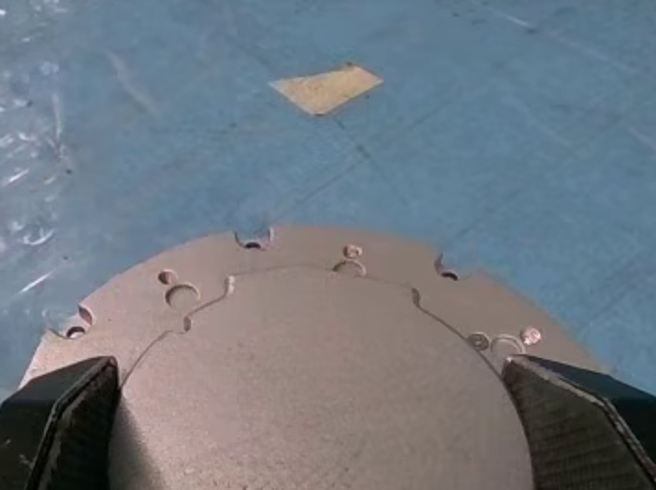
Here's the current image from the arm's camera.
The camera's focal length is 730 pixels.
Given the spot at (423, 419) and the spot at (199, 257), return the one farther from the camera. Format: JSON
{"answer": "spot at (199, 257)"}
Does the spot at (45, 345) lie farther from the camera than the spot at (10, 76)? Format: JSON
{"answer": false}
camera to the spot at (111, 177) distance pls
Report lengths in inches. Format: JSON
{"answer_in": 8.7}
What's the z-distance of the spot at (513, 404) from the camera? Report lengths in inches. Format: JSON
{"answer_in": 3.8}
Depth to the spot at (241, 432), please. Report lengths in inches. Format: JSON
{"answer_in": 3.5}
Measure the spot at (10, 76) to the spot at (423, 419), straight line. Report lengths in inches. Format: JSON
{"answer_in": 9.4}
